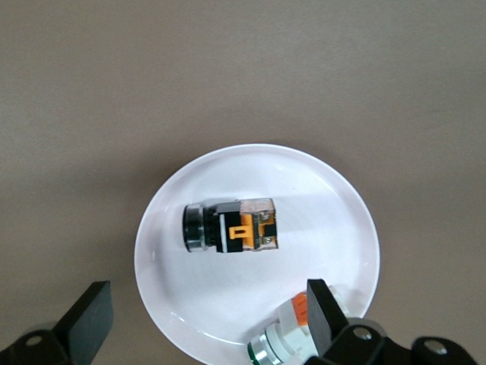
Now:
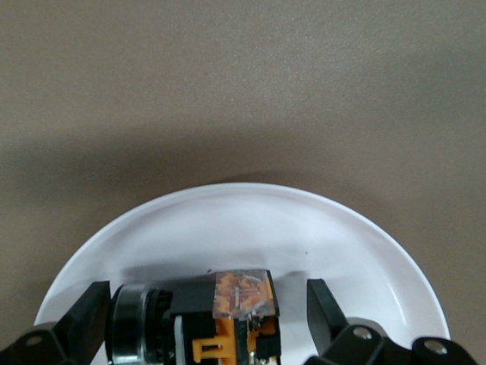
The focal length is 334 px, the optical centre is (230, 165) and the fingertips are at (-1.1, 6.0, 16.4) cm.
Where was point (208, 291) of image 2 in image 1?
[237, 204]
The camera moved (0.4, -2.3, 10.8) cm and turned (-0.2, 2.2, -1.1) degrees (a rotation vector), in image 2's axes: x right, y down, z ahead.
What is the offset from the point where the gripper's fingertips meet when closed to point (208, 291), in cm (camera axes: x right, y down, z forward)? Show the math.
Match in image 1: (237, 204)
Lens distortion: small
With the camera's turn undone = (237, 204) rotated by (0.2, -2.2, 1.1) degrees = (223, 203)
Shift in y = 203 - 291 = -88 px
Pixels from centre = 203 - 165 = 38 px
Depth = (focal length * move down - pixels from centre * move ahead) / shift = (334 * (-2.3) - 38 * 10.8) / (-88) = (-768.2 - 410.4) / (-88) = -1178.6 / (-88) = 13.4 cm
Right of the camera = (x - centre x) * depth / focal length = (208 - 230) * 13.4 / 334 = -0.9 cm
Down from the camera = (y - centre y) * depth / focal length = (291 - 165) * 13.4 / 334 = 5.1 cm
From the fingertips = (right, down, depth) - fingertips = (-0.9, 5.1, 13.4) - (-1.1, 6.0, 16.4) = (0.2, -0.9, -3.0) cm
If I closed now, would that point be between the fingertips? maybe
